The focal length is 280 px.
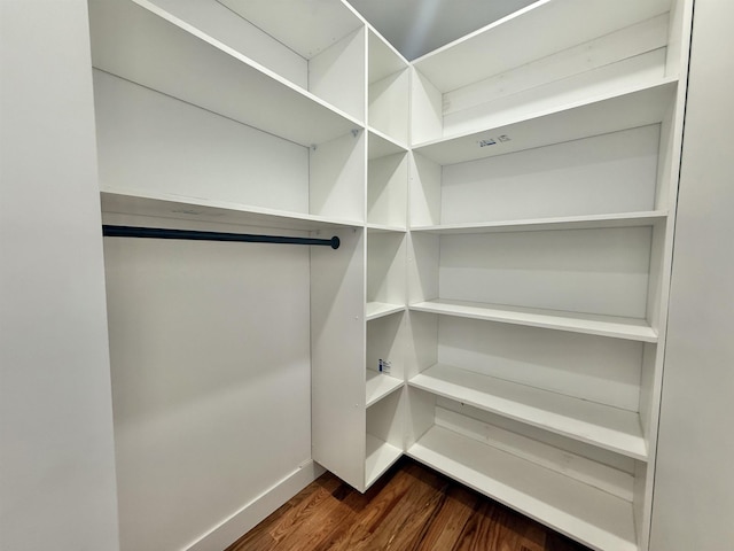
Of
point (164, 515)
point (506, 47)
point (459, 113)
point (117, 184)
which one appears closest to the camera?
point (117, 184)

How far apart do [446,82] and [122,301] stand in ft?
6.07

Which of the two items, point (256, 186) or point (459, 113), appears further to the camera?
point (459, 113)

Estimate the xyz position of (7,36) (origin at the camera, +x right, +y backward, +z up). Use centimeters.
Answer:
(-57, -45, 38)

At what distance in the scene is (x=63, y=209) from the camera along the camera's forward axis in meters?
0.51

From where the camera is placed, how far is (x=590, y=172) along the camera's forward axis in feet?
4.31

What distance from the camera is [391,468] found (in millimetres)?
1696

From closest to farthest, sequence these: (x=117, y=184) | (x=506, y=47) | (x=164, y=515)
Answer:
(x=117, y=184)
(x=164, y=515)
(x=506, y=47)

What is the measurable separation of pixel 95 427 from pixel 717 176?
1.47 meters

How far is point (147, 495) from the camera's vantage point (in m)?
1.01

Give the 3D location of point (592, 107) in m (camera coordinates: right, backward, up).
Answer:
(0.82, -1.03, 0.61)

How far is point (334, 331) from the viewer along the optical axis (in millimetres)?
1415

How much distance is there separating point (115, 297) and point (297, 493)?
4.36 ft

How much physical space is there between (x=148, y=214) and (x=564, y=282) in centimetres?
178

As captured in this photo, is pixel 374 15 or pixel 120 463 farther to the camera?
pixel 374 15

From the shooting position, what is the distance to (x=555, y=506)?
4.08 ft

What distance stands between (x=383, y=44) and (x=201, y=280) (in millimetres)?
1310

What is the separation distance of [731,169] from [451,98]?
1403mm

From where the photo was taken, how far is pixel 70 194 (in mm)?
520

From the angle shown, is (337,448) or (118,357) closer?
(118,357)

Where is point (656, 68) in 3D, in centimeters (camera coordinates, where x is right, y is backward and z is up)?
(118, -116, 85)

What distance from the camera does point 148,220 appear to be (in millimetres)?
965

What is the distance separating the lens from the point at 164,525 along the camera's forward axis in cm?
106
